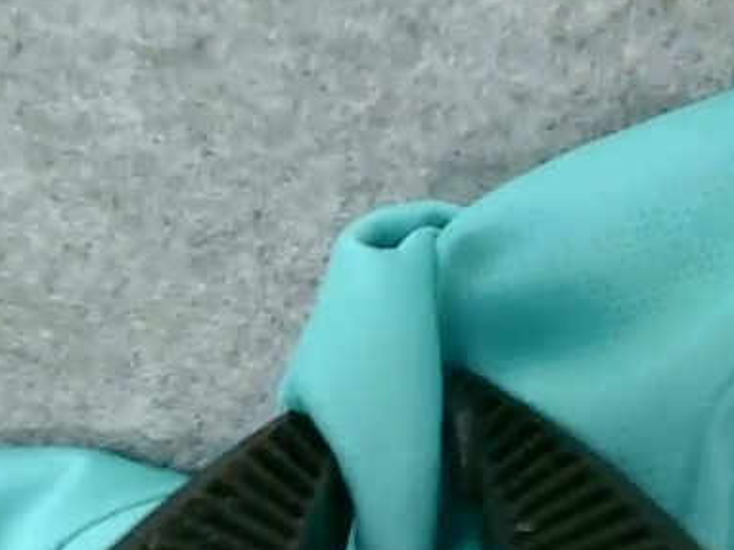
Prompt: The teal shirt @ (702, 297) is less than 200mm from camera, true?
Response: Yes.

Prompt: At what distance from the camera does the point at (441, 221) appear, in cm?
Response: 13cm.

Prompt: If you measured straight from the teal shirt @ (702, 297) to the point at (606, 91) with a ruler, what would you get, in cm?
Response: 3cm.

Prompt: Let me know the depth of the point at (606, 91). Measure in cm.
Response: 12cm.

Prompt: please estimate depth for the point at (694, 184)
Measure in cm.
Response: 11cm.

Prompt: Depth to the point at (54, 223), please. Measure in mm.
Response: 136mm.

